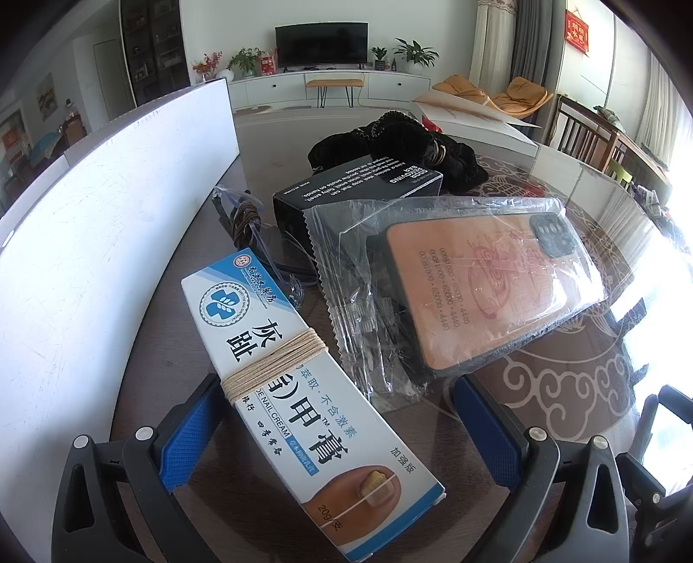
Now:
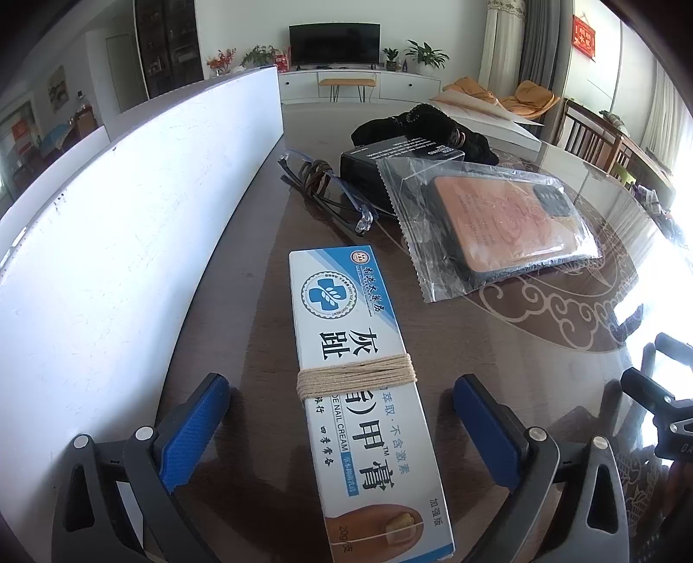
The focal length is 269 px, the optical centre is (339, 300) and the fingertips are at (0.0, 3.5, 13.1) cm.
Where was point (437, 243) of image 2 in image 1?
[382, 331]
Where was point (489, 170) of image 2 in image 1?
[470, 204]
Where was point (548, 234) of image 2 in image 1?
[545, 289]
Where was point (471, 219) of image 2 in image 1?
[436, 289]
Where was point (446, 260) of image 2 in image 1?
[393, 357]
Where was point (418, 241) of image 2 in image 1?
[353, 333]
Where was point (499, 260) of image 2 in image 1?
[471, 348]
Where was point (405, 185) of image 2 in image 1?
[342, 244]
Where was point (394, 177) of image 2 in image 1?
[328, 232]
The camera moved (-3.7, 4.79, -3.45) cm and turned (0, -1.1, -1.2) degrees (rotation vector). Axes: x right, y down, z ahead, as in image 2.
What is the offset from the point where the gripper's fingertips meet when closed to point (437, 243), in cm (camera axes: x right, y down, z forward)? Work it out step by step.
Match in image 1: (382, 331)
Lens distortion: small
Corrected for the turn = (382, 331) rotated by (0, 1.1, 1.2) degrees = (387, 332)
Disparity in y = 332 − 243 = 89 px
Pixels from centre = 332 − 300 = 32 px
Depth = (focal length × move down − pixels from centre × move ahead) / disparity = (269 × 4.79 − 32 × (-3.45)) / 89 = (1288.51 − (-110.4)) / 89 = 1398.91 / 89 = 15.7 cm
Right of the camera ≈ 6.1 cm
Down from the camera ≈ -3.5 cm
Offset = (right, down, depth) − fingertips = (6.1, -3.5, 15.7) − (0.0, 3.5, 13.1) = (6.1, -7.0, 2.6) cm
Between the fingers? no
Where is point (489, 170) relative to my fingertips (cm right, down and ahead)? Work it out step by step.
Match in image 1: (470, 204)
Lens distortion: too large to triangulate
Depth by eye ≈ 16.9 cm
Right of the camera ≈ 11.7 cm
Down from the camera ≈ -10.2 cm
Offset = (right, down, depth) − fingertips = (11.7, -10.2, 16.9) − (0.0, 3.5, 13.1) = (11.7, -13.7, 3.8) cm
Between the fingers? no
